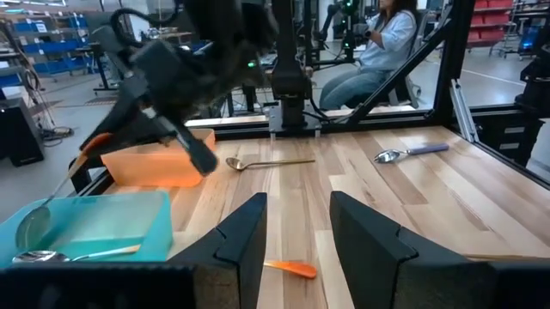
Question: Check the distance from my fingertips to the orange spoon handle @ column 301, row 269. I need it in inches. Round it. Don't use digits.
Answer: nine inches

